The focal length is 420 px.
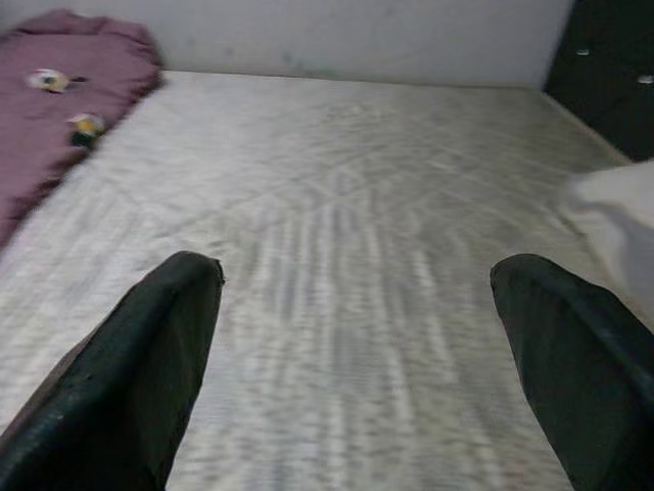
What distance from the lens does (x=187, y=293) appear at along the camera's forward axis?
0.079 meters

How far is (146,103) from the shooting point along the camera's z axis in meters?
1.093

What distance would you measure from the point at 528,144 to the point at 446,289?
611 millimetres

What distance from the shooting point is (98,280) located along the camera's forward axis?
58.1cm

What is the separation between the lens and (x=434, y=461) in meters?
0.406

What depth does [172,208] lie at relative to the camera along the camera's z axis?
0.729 metres

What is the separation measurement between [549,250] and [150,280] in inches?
28.84

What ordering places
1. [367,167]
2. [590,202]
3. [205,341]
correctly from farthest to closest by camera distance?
[367,167], [590,202], [205,341]

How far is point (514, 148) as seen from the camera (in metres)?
0.997

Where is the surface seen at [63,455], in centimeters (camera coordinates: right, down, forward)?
(-3.2, 2.6, 5.0)

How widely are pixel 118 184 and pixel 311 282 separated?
1.475ft

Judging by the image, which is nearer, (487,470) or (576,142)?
(487,470)

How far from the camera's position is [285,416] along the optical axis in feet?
1.425

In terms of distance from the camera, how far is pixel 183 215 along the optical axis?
2.342 ft

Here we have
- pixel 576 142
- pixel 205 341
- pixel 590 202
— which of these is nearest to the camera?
pixel 205 341

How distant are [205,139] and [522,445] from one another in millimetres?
838

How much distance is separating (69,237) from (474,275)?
0.634 m

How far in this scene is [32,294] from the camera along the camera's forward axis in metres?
0.556

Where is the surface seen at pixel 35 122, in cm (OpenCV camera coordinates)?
(-64.8, -26.4, 91.3)

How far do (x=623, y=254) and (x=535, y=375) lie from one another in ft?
2.167

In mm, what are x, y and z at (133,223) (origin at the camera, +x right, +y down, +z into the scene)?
(-325, -30, 689)

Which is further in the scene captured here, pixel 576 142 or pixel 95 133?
pixel 576 142

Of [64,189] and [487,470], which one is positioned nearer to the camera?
[487,470]
